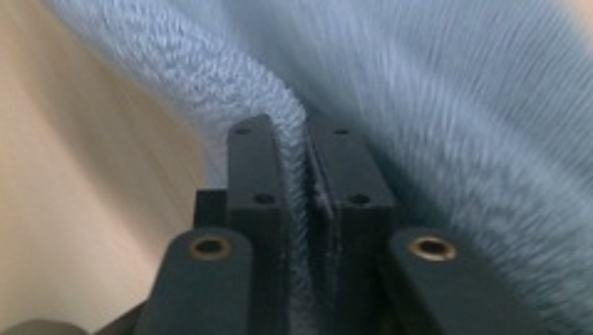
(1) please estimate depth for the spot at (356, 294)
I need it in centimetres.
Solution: 7.8 centimeters
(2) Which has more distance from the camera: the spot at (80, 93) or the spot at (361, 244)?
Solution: the spot at (80, 93)
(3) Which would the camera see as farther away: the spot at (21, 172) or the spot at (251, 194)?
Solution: the spot at (21, 172)
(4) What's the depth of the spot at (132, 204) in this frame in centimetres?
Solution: 17.6 centimeters
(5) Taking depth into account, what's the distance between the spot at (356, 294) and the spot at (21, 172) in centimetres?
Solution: 15.1 centimeters
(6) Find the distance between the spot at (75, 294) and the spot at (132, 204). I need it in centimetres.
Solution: 3.3 centimeters
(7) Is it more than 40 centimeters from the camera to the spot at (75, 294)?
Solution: no
